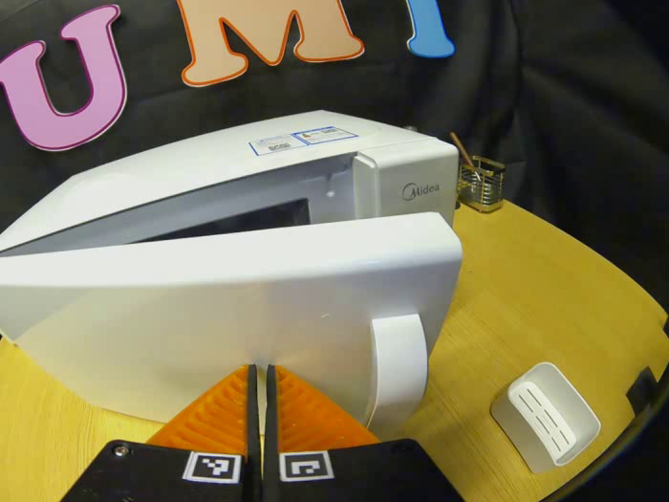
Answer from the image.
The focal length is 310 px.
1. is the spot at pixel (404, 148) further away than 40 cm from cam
No
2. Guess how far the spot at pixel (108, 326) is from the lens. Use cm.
About 11.0 cm
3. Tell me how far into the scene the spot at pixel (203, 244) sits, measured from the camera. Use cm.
About 11.0 cm
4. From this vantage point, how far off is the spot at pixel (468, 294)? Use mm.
About 386 mm
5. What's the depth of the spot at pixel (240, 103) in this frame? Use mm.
About 454 mm
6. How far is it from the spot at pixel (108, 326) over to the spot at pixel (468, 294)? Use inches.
About 15.7 in
